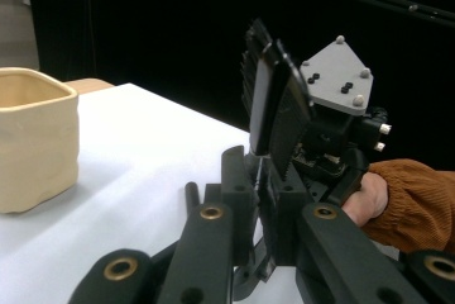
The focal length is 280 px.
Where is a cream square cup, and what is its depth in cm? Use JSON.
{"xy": [18, 118], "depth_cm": 20.7}
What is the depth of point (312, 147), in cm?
18.9
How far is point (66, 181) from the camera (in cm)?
28.1
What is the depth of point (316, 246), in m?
0.061
